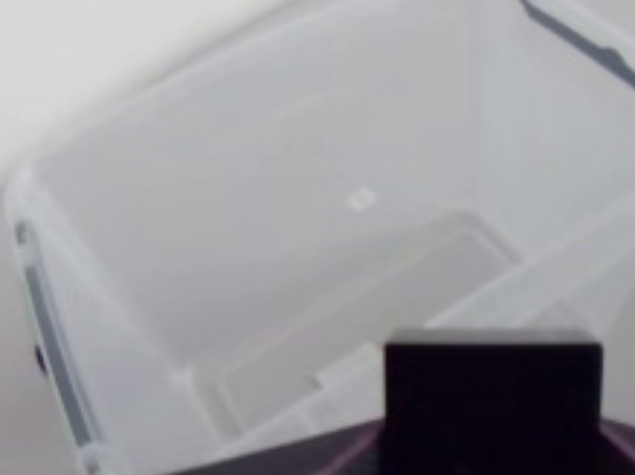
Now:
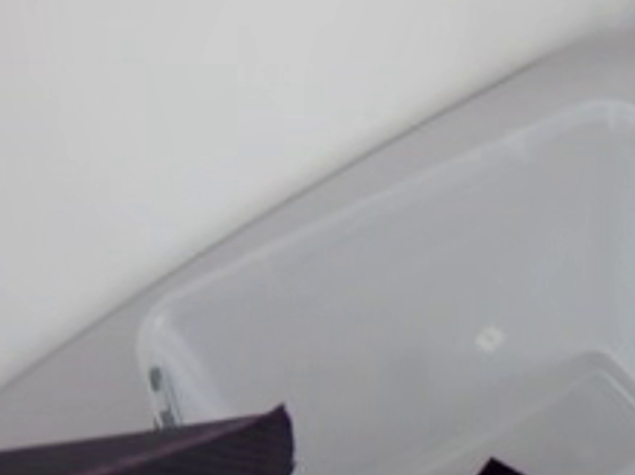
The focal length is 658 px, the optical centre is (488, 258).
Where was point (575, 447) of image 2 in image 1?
[438, 296]
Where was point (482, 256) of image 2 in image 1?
[349, 107]
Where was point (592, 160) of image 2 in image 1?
[464, 15]
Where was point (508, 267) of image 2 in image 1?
[376, 120]
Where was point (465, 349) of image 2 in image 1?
[333, 203]
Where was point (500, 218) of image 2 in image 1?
[367, 69]
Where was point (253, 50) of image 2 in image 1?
out of view
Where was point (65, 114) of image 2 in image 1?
out of view
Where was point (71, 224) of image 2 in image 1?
out of view
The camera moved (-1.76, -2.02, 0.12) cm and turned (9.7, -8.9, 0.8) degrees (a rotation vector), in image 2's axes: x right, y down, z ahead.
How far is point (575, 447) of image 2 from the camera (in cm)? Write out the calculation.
In image 1: (438, 296)
Lens distortion: too large to triangulate
Depth by eye ~ 39.8 cm
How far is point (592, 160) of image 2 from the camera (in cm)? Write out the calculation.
In image 1: (464, 15)
Lens distortion: too large to triangulate
Depth by eye ~ 36.2 cm
